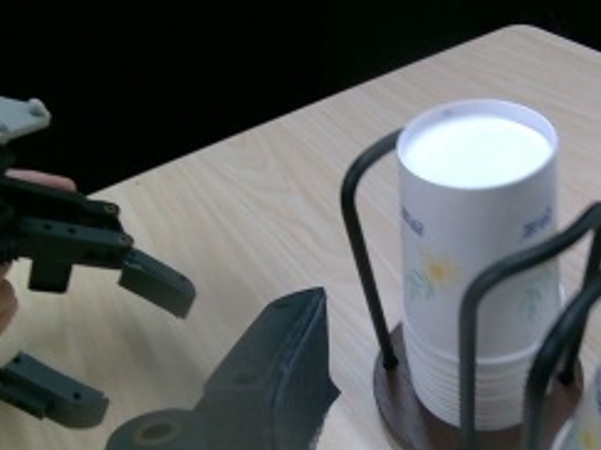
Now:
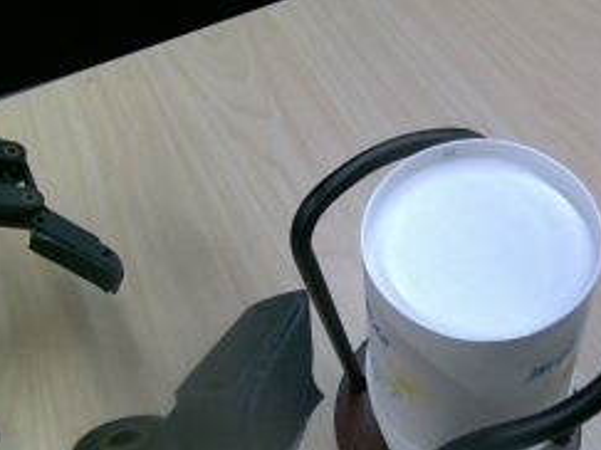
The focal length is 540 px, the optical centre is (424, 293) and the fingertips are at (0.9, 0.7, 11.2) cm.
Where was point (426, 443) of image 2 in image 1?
[455, 346]
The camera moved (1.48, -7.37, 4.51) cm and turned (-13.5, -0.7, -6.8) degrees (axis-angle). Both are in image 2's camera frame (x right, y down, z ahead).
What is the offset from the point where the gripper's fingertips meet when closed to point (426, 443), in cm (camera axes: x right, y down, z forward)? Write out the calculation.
In image 1: (455, 346)
Lens distortion: small
With the camera's turn undone = (455, 346) rotated by (13.5, 0.7, 6.8) degrees = (463, 222)
Shift in y = 222 − 443 = -221 px
Pixels from centre = 222 − 293 = -71 px
Depth = (focal length × move down − pixels from centre × move ahead) ÷ shift = (540 × (-7.37) − (-71) × 4.51) ÷ (-221) = (-3979.8 − (-320.21)) ÷ (-221) = -3659.59 ÷ (-221) = 16.6 cm
Right of the camera = (x − centre x) × depth ÷ focal length = (426 − 424) × 16.6 ÷ 540 = 0.1 cm
Down from the camera = (y − centre y) × depth ÷ focal length = (443 − 293) × 16.6 ÷ 540 = 4.6 cm
From the fingertips = (right, down, depth) − fingertips = (0.1, 4.6, 16.6) − (0.9, 0.7, 11.2) = (-0.8, 3.9, 5.4) cm
Would the fingertips close on that exact spot? no
